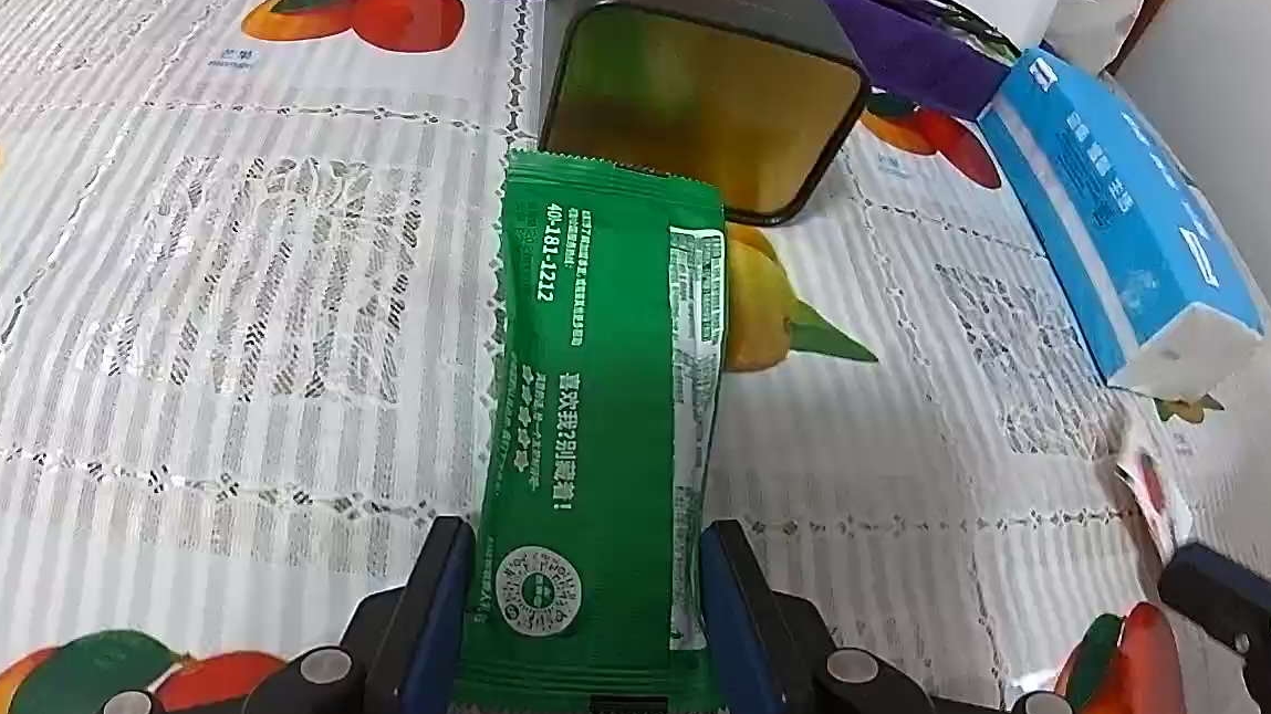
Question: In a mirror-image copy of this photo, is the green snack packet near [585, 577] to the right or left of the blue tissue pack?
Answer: right

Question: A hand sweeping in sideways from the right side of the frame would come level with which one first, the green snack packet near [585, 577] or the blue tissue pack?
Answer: the blue tissue pack

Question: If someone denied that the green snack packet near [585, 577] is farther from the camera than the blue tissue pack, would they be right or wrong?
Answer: right

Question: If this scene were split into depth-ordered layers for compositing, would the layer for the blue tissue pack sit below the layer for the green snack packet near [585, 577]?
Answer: yes

